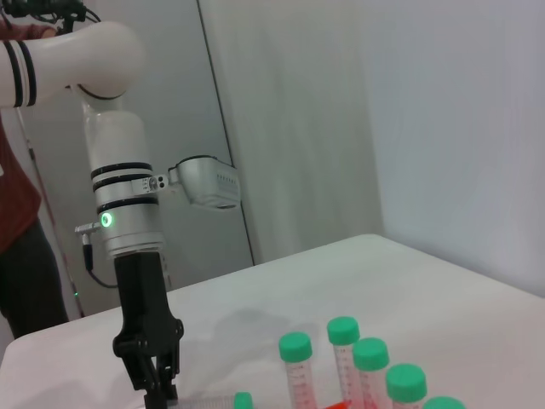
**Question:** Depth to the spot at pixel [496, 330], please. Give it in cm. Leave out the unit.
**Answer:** 54.3

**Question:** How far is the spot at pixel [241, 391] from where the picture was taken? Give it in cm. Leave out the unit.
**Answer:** 50.9

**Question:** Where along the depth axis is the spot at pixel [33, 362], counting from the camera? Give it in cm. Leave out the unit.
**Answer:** 63.8

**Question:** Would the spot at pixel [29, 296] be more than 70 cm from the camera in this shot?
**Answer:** Yes

